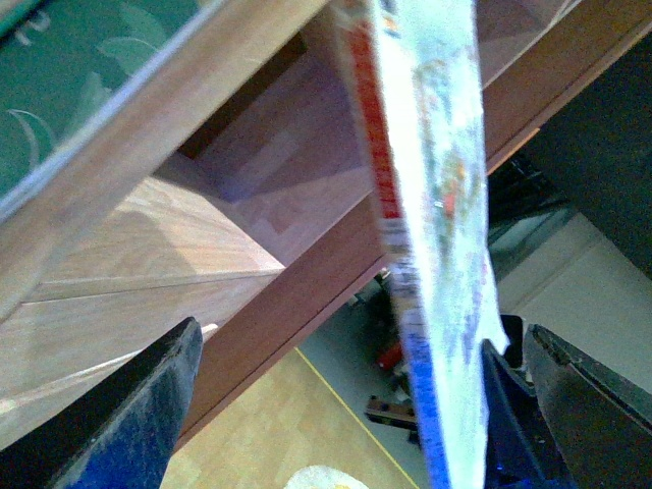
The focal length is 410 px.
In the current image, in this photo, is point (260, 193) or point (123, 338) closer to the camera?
point (123, 338)

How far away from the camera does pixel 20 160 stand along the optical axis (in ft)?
0.61

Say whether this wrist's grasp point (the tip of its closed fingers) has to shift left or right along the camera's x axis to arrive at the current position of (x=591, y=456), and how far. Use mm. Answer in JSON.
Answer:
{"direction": "right", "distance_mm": 44}

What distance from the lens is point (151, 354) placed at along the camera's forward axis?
0.08 metres

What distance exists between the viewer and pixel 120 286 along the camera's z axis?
319mm

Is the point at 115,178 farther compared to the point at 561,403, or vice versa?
the point at 115,178

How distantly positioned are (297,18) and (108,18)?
0.09m

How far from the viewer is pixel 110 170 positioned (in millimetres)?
200

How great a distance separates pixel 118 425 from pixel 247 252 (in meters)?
0.61

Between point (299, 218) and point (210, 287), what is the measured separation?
0.33m

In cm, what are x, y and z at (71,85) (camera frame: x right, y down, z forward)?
(-11.5, -7.5, 18.3)

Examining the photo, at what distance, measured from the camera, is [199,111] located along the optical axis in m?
0.21

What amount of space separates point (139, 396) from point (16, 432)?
485mm

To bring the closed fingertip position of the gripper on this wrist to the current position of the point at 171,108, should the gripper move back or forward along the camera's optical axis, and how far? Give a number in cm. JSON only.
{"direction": "forward", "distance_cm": 9.3}

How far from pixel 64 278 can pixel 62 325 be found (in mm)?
69

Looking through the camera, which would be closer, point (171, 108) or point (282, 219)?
point (171, 108)

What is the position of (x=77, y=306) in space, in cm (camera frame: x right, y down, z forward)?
(-17.9, 4.0, 29.1)

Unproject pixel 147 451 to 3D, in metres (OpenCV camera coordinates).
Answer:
(-0.034, 0.039, 0.078)

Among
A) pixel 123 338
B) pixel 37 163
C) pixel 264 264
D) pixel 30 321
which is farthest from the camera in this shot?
pixel 264 264

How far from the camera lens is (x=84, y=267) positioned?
27.7cm

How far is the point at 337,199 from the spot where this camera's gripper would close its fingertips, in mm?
720

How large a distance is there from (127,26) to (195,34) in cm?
3.1

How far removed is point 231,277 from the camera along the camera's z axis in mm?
564

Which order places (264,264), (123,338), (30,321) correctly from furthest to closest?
(264,264) > (123,338) > (30,321)

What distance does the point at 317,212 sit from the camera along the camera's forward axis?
81.8 centimetres

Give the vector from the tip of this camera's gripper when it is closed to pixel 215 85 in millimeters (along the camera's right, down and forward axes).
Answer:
(-64, -103, 99)

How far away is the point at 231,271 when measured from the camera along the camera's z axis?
542mm
